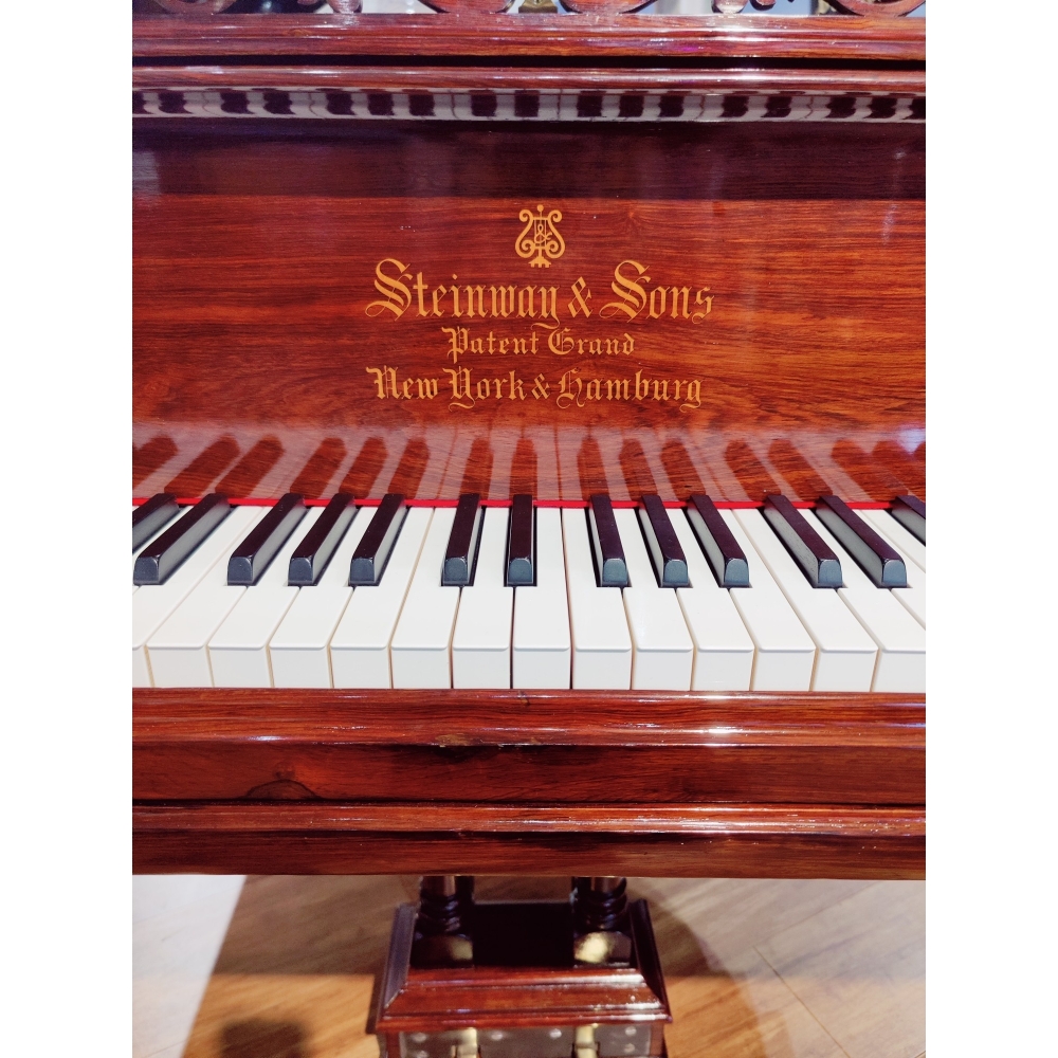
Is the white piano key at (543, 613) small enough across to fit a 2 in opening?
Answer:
Yes
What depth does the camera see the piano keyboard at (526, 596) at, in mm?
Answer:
444 mm
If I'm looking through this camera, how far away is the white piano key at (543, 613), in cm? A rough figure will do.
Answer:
43 cm
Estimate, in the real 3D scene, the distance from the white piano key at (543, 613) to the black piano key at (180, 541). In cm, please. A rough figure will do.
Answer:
17 cm
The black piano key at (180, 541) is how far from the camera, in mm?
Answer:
478 mm
